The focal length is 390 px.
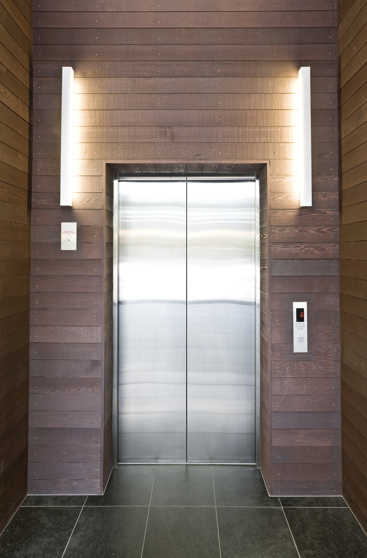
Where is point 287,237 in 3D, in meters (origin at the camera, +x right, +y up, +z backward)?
(0.71, 0.29, -2.66)

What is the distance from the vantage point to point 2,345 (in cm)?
230

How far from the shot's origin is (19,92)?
8.20ft

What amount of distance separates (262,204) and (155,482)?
2165mm

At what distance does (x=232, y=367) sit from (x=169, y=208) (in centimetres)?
135

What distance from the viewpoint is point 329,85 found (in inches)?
105

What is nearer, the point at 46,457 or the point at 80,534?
the point at 80,534

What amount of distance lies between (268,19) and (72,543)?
11.5ft

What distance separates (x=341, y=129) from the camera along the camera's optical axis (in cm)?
263

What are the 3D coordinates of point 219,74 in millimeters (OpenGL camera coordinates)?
(251, 1412, -2678)

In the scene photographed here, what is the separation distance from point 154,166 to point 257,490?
2.37m

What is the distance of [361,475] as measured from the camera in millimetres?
2336

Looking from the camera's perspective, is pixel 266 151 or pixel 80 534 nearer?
pixel 80 534

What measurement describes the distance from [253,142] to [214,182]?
0.48m

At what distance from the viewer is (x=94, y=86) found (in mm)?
2674

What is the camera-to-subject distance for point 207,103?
2680 mm

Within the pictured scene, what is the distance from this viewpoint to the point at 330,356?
8.76 ft

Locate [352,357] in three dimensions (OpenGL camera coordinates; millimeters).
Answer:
(1075, -499, -2467)

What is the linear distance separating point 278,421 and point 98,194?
198 cm

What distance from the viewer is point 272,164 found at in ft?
8.80

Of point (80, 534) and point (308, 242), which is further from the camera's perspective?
point (308, 242)
